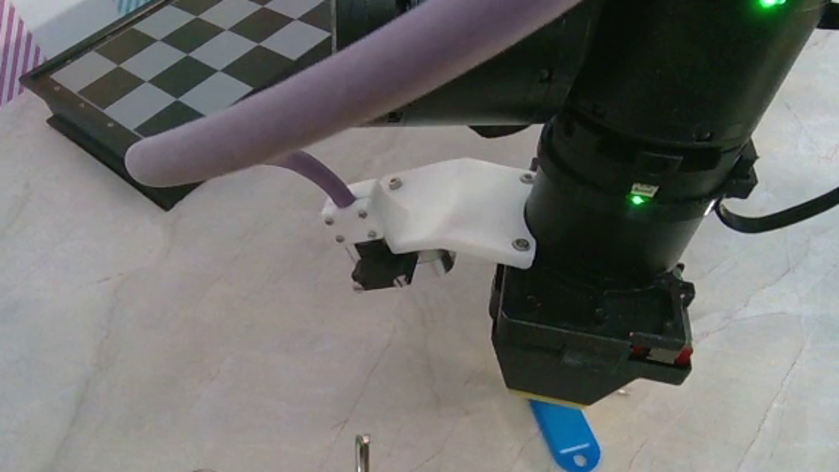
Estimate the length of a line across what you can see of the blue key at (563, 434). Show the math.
True size ≈ 2.2 cm
Endpoints: (545, 443), (588, 423)
Size in pixels = sqrt((588 - 545)^2 + (443 - 423)^2) = 47 px
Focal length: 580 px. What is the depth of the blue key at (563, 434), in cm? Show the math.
Distance from the camera = focal length * true size / size in pixels = 580 * 2.2 / 47 = 27.1 cm
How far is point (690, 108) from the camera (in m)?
0.14
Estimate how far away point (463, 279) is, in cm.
33.8
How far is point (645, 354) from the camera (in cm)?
19.4
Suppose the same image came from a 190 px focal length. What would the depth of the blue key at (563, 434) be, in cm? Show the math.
Distance from the camera = focal length * true size / size in pixels = 190 * 2.2 / 47 = 8.9 cm
